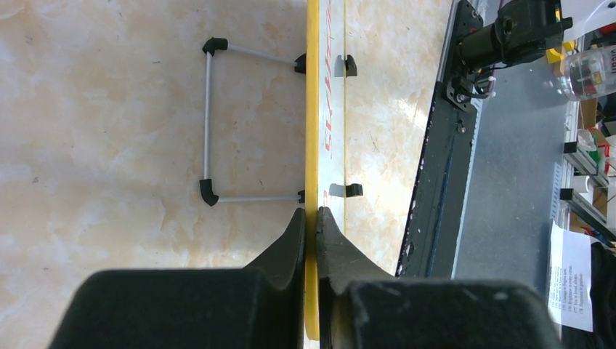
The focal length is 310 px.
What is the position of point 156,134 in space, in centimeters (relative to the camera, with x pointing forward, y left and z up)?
(26.9, 13.5, 3.4)

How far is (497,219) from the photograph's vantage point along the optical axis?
0.59 m

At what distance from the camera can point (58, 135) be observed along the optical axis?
231 mm

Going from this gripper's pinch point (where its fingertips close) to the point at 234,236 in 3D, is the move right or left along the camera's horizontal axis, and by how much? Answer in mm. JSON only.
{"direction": "left", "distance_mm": 76}

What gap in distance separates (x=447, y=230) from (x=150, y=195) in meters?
0.43

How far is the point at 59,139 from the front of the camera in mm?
232

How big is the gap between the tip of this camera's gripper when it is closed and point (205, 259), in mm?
180

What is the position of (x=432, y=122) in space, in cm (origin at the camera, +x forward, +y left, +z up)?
(49.3, -18.8, 8.2)

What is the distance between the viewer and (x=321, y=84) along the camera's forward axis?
153mm

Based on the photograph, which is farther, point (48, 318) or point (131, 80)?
point (131, 80)

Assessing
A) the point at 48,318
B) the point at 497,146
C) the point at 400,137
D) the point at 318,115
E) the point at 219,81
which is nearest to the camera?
the point at 318,115

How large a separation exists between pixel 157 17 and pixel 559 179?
906 millimetres

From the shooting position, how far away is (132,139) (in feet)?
0.85

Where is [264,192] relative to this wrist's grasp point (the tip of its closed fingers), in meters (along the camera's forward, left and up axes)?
(0.176, 0.050, 0.001)

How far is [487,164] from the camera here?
577 mm

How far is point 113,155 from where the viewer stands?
0.824 ft

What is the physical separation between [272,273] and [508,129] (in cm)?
70.0

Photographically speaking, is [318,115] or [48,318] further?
[48,318]

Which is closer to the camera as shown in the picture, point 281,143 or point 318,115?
point 318,115

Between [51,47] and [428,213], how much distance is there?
18.48 inches

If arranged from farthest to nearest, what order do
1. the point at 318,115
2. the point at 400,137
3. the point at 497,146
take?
the point at 497,146, the point at 400,137, the point at 318,115

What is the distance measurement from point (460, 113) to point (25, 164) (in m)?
0.56

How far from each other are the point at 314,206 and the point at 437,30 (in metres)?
0.50

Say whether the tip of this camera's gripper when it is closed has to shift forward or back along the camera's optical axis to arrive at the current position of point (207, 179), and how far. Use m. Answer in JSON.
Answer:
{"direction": "forward", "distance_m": 0.141}

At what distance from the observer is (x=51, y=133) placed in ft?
0.75

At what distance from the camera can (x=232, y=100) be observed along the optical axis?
1.016 feet

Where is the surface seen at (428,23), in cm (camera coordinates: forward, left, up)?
(50.2, -18.6, 24.3)
